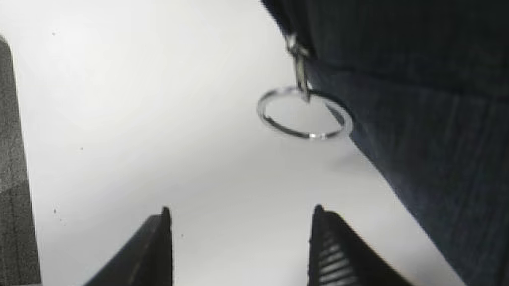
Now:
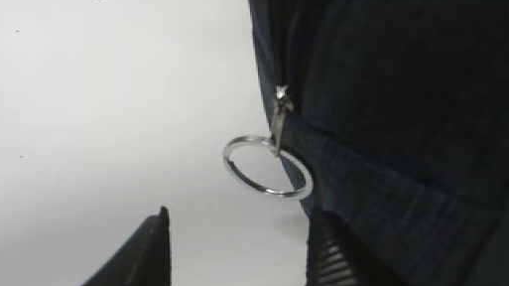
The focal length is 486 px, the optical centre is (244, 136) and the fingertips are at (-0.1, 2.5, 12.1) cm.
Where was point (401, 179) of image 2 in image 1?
[433, 94]
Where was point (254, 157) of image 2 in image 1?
[286, 108]
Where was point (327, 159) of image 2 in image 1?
[355, 92]
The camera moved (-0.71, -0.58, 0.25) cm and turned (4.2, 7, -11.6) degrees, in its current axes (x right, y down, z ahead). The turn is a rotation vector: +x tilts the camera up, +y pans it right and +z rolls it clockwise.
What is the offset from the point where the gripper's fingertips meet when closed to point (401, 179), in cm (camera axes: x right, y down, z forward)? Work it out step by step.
Same point in image 1: (433, 94)
Lens distortion: small
With the camera's turn undone = (433, 94) rotated by (-4.2, -7, 11.6) degrees = (368, 162)
Parallax in x = 368 - 401 = -33 px
Pixels from centre = 368 - 244 = 124 px
Depth = (focal length * move right - pixels from centre * move ahead) / parallax = (486 * (-0.71) - 124 * 0.25) / (-33) = (-345.06 - 31) / (-33) = -376.06 / (-33) = 11.4 cm
Right of the camera = (x - centre x) * depth / focal length = (401 - 244) * 11.4 / 486 = 3.7 cm
Down from the camera = (y - centre y) * depth / focal length = (179 - 136) * 11.4 / 486 = 1.0 cm
From the fingertips = (right, down, depth) - fingertips = (3.7, 1.0, 11.4) - (-0.1, 2.5, 12.1) = (3.8, -1.5, -0.7) cm
Between the fingers? maybe
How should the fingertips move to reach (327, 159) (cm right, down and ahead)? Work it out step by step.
Same point in image 1: (355, 92)
Lens distortion: small
With the camera's turn undone = (355, 92) rotated by (-4.2, -7, 11.6) degrees = (297, 145)
Parallax in x = 297 - 327 = -30 px
Pixels from centre = 297 - 244 = 53 px
Depth = (focal length * move right - pixels from centre * move ahead) / parallax = (486 * (-0.71) - 53 * 0.25) / (-30) = (-345.06 - 13.25) / (-30) = -358.31 / (-30) = 11.9 cm
Right of the camera = (x - centre x) * depth / focal length = (327 - 244) * 11.9 / 486 = 2.0 cm
Down from the camera = (y - centre y) * depth / focal length = (159 - 136) * 11.9 / 486 = 0.6 cm
From the fingertips = (right, down, depth) - fingertips = (2.0, 0.6, 11.9) - (-0.1, 2.5, 12.1) = (2.1, -1.9, -0.2) cm
Between the fingers? no
